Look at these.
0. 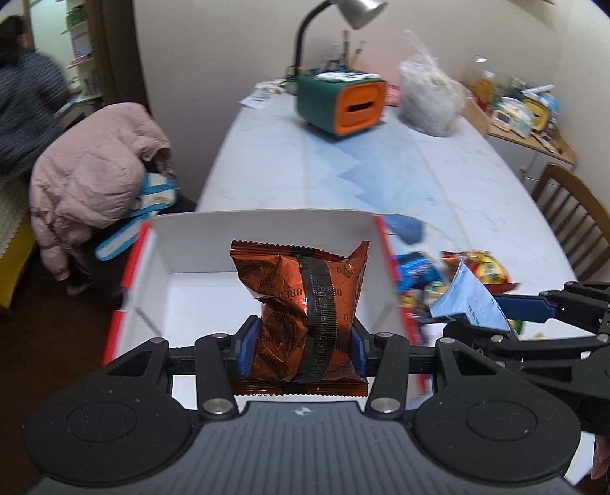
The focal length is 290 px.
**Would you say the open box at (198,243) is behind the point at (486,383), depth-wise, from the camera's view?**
yep

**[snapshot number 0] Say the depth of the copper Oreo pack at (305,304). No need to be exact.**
13 cm

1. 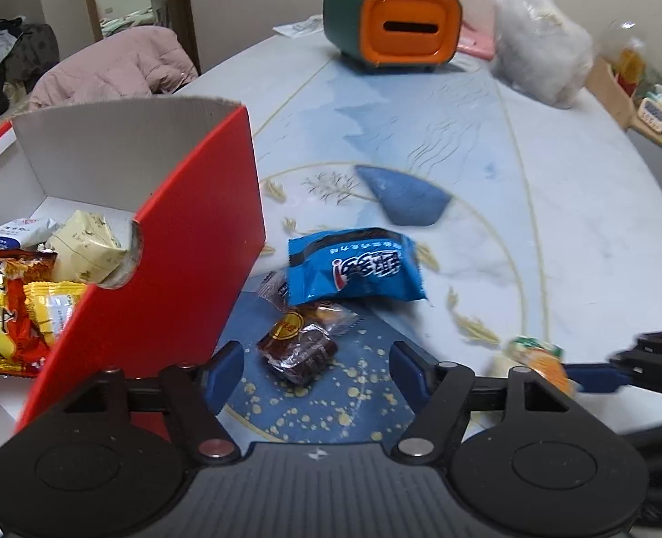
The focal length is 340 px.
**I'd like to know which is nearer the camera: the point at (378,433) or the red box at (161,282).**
the red box at (161,282)

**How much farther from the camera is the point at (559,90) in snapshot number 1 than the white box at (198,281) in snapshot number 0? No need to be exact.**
6 cm

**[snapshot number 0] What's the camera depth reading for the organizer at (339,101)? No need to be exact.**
53 cm

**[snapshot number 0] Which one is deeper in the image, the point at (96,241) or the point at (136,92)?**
the point at (136,92)

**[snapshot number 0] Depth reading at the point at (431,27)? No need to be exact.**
72 cm

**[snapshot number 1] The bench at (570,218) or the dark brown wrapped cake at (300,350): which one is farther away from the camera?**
the bench

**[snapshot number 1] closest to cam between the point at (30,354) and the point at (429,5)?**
the point at (30,354)

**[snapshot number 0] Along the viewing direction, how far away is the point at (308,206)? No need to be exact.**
48 cm

